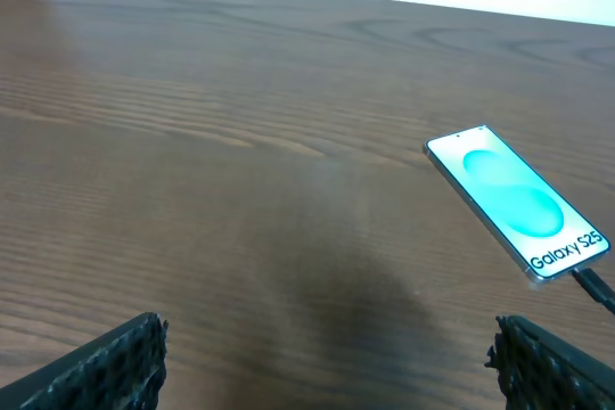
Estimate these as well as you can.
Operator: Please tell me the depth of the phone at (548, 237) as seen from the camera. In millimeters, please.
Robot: 260
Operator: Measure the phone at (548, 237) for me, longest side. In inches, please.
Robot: 5.7
